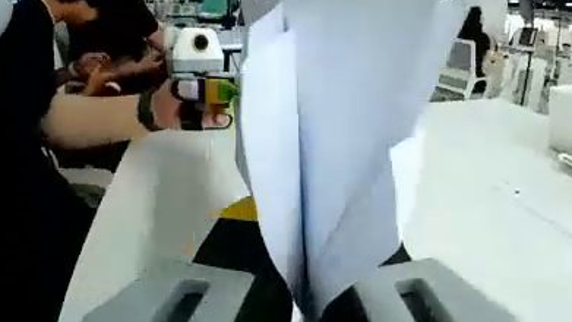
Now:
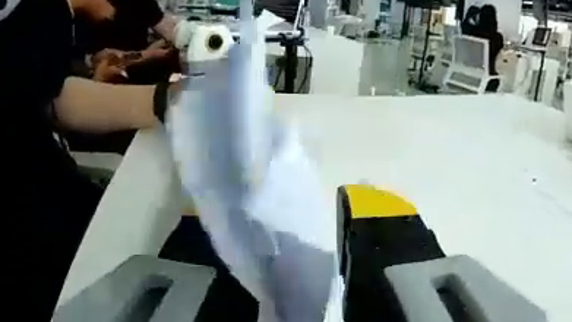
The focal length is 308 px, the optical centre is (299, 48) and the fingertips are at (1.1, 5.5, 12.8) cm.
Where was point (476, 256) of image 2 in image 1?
[445, 261]
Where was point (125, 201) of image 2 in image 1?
[118, 216]
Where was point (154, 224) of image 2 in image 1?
[148, 241]
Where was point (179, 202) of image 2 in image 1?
[173, 218]
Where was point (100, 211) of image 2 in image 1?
[95, 228]
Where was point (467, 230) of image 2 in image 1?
[448, 244]
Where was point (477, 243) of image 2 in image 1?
[458, 256]
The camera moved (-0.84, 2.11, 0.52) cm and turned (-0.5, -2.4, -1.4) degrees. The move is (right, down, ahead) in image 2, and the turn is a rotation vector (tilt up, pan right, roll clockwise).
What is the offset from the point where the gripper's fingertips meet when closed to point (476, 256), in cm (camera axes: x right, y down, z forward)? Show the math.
In image 1: (445, 261)
Lens distortion: too large to triangulate
Estimated depth ≈ 21.7 cm
Right of the camera ≈ 17.7 cm
Down from the camera ≈ 20.9 cm
Offset = (right, down, depth) - fingertips = (17.7, 20.9, 21.7) - (1.1, 5.5, 12.8) = (16.6, 15.4, 8.9) cm
Between the fingers? no
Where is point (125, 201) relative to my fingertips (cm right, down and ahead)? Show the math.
In image 1: (118, 216)
Lens distortion: too large to triangulate
Estimated depth ≈ 26.5 cm
Right of the camera ≈ -19.0 cm
Down from the camera ≈ 16.7 cm
Offset = (right, down, depth) - fingertips = (-19.0, 16.7, 26.5) - (1.1, 5.5, 12.8) = (-20.1, 11.2, 13.7) cm
Between the fingers? no
